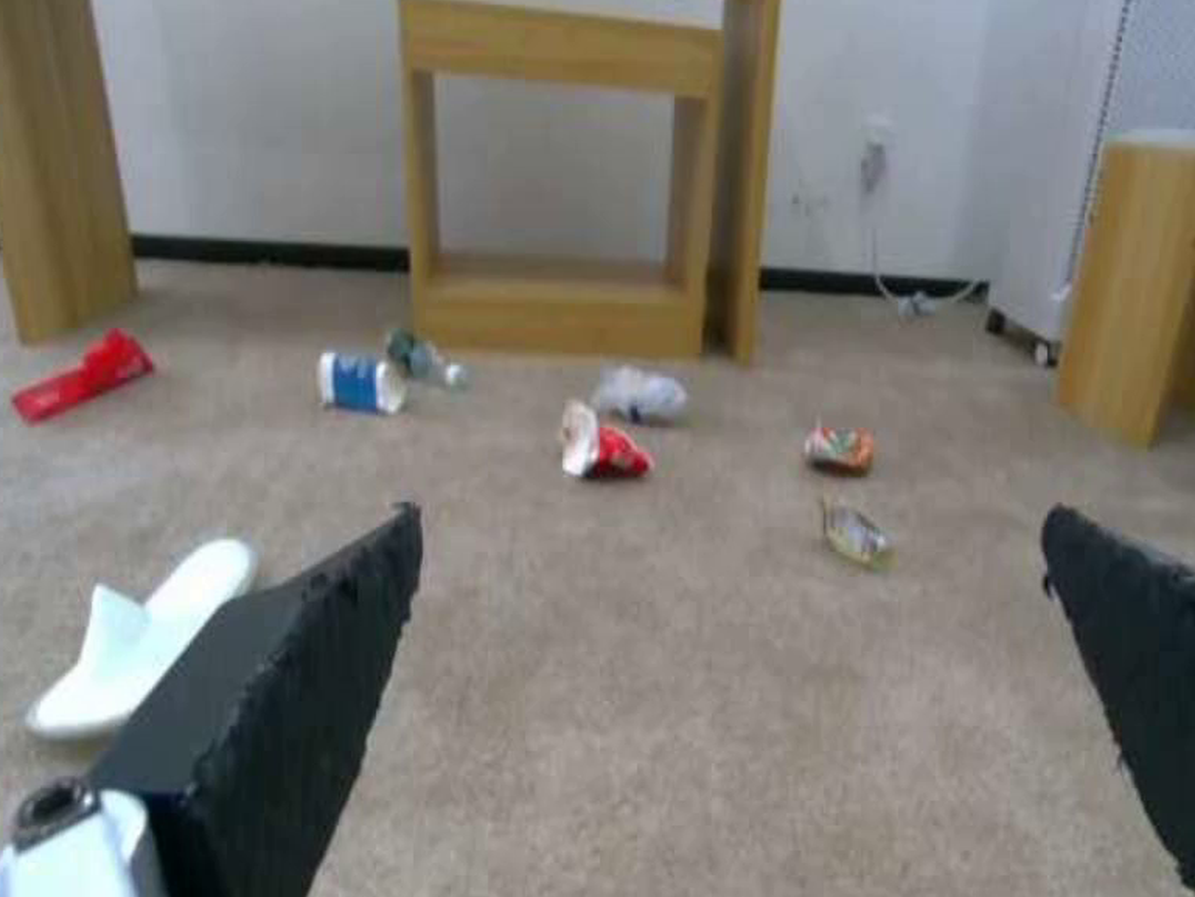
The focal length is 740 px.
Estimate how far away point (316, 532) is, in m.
0.888
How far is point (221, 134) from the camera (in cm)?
179.7
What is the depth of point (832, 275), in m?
2.158
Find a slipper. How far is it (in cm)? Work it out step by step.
Position in the image: (132, 642)
Edges: (36, 733), (213, 542)
Size in the image = sqrt((213 - 36)^2 + (733 - 542)^2) = 260 px
True size: about 23.4 cm
Depth = focal length * true size / size in the image = 740 * 23.4 / 260 = 66.6 cm
